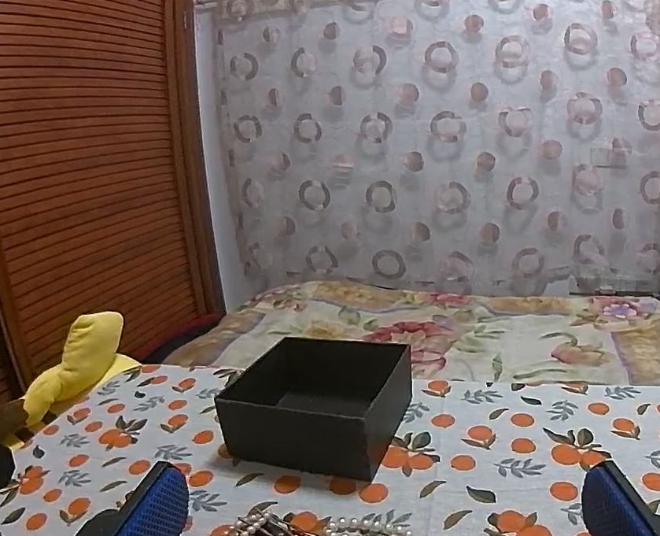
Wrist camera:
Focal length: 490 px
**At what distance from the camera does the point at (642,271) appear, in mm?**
1890

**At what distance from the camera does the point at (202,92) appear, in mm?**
2370

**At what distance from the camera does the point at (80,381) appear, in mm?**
679

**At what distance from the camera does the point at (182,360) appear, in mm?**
1160

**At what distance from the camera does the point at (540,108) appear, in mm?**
1922

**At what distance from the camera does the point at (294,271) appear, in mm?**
2478

